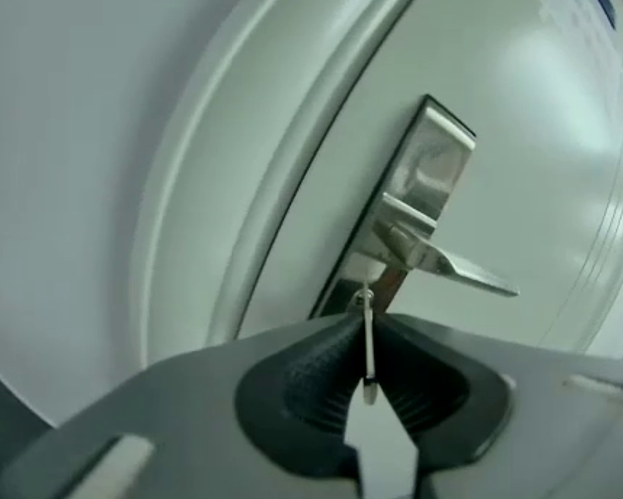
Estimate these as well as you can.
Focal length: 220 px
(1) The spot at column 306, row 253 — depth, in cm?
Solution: Roughly 18.9 cm
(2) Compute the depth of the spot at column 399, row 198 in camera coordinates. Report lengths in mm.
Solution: Roughly 164 mm
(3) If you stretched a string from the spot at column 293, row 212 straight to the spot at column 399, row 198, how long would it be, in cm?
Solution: Roughly 8.7 cm
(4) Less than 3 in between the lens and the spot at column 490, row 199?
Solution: No
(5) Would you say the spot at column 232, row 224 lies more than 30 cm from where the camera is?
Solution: No
